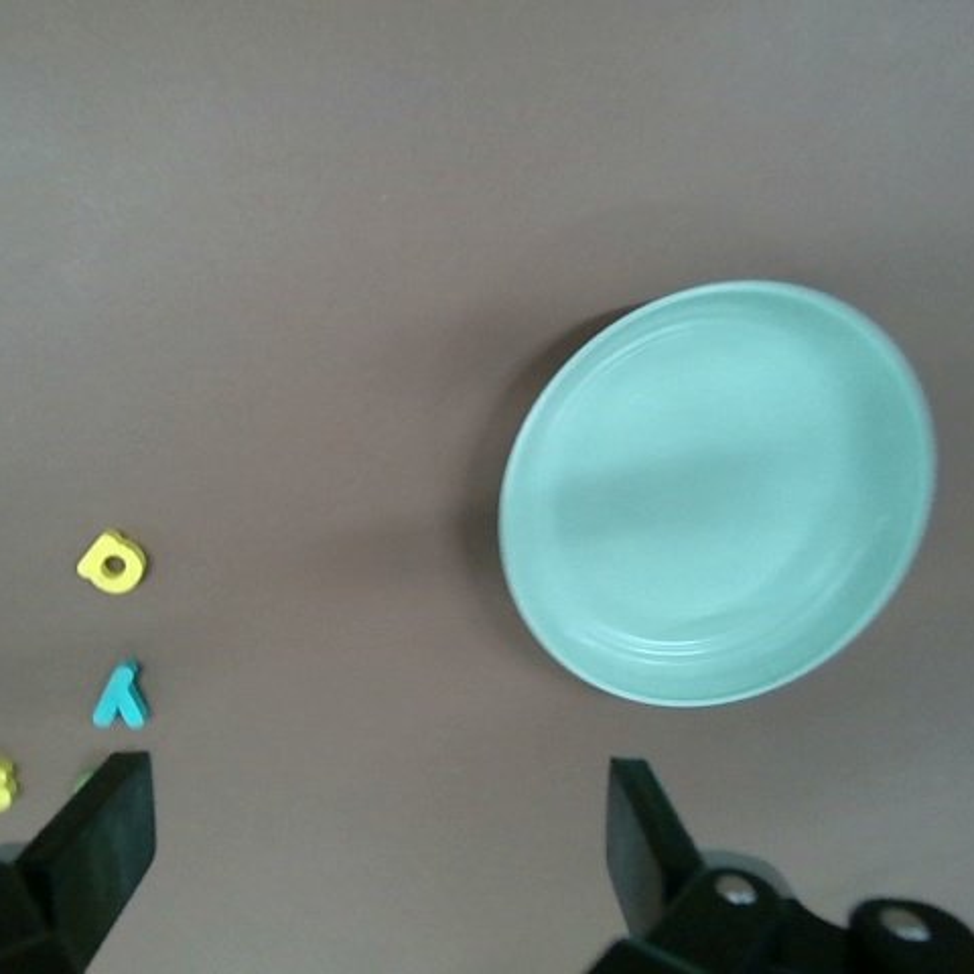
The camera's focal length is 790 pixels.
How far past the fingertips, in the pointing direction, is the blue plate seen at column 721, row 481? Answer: 20.8 cm
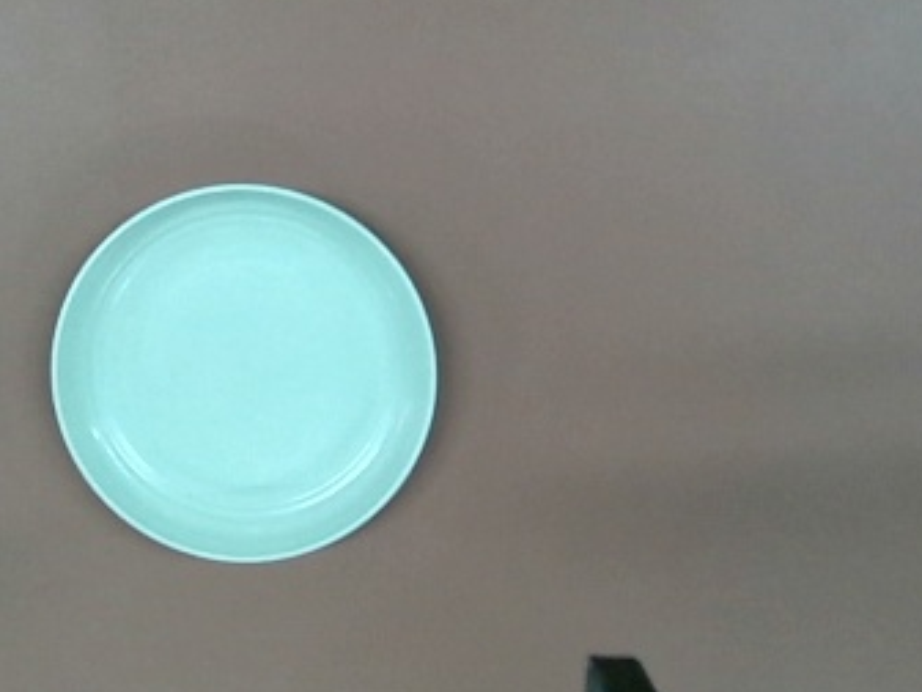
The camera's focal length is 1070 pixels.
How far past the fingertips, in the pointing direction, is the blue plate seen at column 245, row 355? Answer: 40.4 cm
